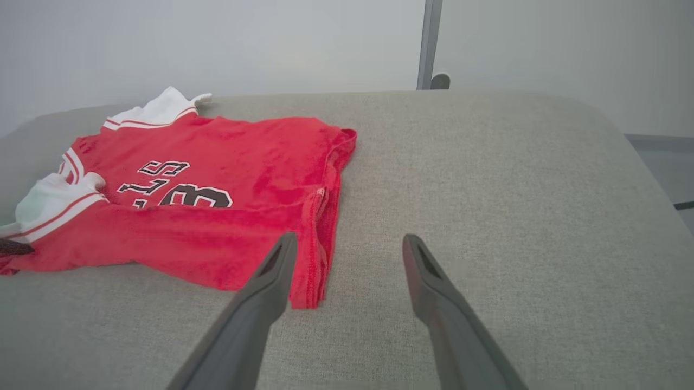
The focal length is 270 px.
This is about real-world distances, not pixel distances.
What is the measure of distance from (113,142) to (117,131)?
0.90 inches

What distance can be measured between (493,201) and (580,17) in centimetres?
56.3

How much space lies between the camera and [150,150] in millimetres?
354

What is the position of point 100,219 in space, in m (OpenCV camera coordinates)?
(-0.256, 0.004, 0.270)

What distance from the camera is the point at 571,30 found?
52.8 cm

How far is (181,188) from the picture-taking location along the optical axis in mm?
293

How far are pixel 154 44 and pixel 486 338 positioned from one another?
79.8 cm

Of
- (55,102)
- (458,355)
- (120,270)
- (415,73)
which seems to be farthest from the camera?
(55,102)

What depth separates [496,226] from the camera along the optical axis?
0.24 metres

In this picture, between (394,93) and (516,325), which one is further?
(394,93)

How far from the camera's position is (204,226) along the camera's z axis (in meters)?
0.25

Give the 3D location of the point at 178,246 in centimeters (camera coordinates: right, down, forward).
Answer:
(-15.6, 3.0, 24.7)

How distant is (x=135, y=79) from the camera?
2.134ft

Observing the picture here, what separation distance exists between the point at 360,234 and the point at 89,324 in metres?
0.26

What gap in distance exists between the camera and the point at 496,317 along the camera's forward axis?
0.20m

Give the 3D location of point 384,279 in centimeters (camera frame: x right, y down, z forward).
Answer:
(3.3, 5.5, 22.6)

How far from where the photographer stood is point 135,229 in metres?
0.26

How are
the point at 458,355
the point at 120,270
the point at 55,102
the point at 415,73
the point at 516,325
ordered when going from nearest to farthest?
the point at 458,355, the point at 516,325, the point at 120,270, the point at 415,73, the point at 55,102

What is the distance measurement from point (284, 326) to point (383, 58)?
21.83 inches

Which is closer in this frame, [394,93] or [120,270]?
[120,270]

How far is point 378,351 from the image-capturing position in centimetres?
20.0

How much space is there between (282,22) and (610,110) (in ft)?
2.69

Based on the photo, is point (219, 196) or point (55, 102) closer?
point (219, 196)
